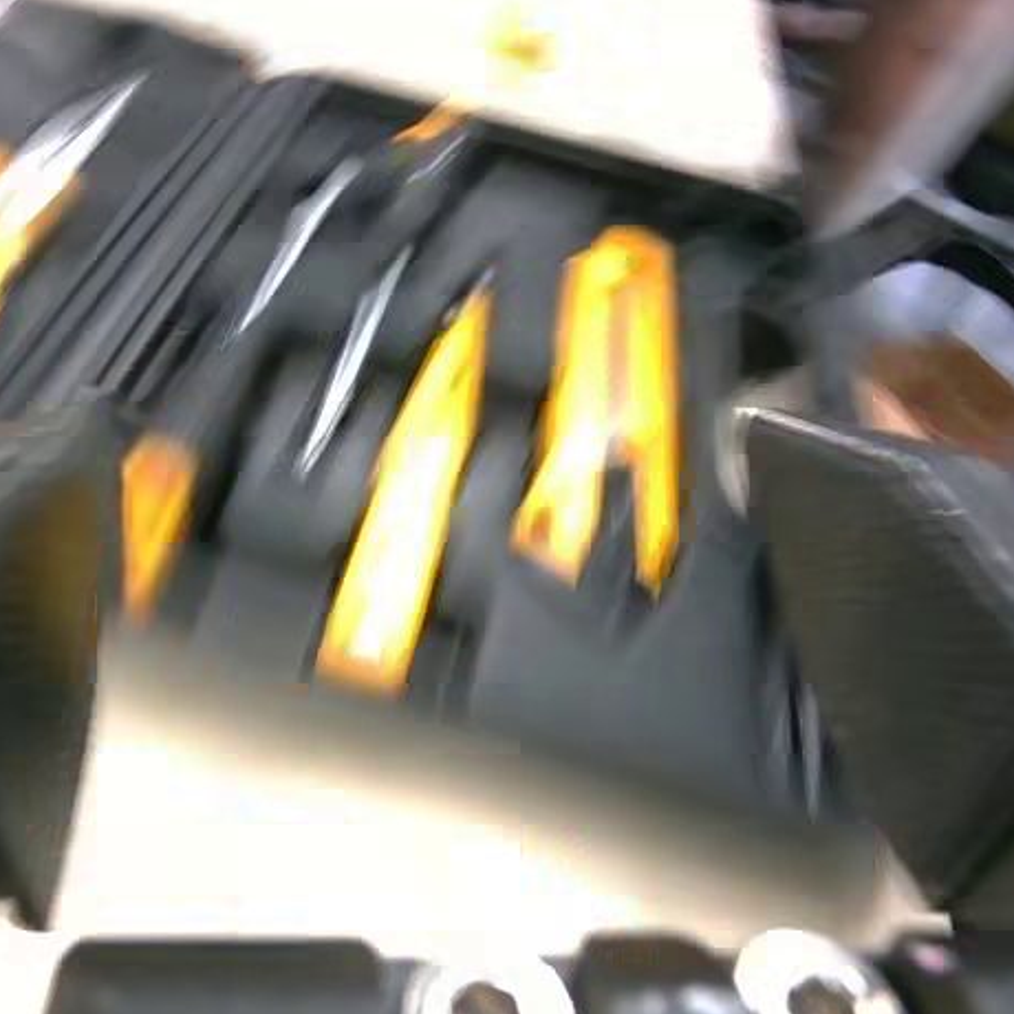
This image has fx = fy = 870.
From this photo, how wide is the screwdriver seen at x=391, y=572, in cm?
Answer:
Close to 2.0 centimeters.
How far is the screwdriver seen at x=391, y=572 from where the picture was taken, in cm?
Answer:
It's roughly 19.8 centimeters from the lens.
